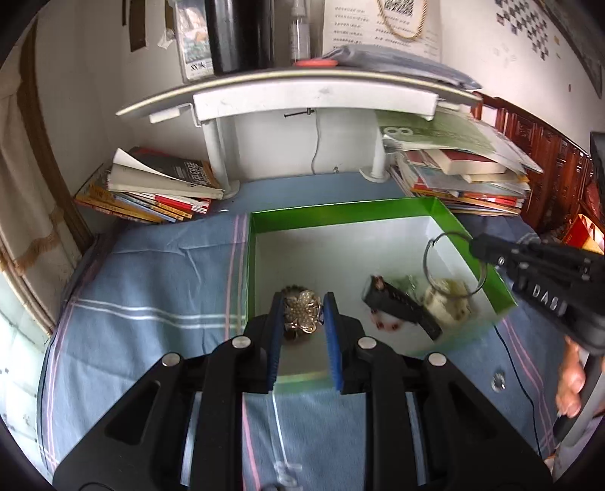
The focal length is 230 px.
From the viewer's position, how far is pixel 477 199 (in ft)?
1.197

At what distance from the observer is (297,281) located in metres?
0.293

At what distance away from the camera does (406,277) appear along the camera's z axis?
0.284m

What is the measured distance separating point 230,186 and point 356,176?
0.937 feet

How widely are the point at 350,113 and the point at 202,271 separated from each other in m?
0.436

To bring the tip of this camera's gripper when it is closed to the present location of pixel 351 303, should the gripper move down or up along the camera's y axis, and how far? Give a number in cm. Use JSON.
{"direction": "down", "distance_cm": 4.1}

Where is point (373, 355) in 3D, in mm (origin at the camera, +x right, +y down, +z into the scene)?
(24, 39, 69)

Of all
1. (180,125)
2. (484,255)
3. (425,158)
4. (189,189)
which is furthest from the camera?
(180,125)

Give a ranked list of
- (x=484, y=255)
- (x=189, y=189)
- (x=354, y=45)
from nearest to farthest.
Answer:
(x=484, y=255)
(x=354, y=45)
(x=189, y=189)

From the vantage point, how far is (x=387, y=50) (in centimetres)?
20.0

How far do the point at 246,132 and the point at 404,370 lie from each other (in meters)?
0.503

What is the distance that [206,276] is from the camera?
0.303 metres

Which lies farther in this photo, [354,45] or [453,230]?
[453,230]

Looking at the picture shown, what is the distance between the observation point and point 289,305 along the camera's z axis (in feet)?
0.392

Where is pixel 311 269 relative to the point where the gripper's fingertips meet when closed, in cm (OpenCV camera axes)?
(1.3, 0.4, 17.6)

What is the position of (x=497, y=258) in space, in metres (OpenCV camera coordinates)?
(0.145, 0.014, 0.127)

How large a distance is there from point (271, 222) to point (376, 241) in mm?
157

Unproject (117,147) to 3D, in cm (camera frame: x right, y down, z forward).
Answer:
(-44.0, -22.0, 39.3)

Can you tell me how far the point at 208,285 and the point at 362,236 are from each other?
228 millimetres

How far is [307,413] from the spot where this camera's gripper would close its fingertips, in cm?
13.8

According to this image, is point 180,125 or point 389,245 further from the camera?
point 180,125

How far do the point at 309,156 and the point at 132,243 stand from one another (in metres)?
0.424

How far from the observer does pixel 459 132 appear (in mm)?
279

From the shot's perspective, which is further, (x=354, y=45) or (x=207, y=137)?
(x=207, y=137)

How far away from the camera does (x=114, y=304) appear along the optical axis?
10.22 inches

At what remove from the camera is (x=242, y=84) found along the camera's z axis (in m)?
0.166

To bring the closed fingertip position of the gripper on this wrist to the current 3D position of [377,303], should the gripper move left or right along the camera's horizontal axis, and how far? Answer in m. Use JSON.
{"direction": "right", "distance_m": 0.085}
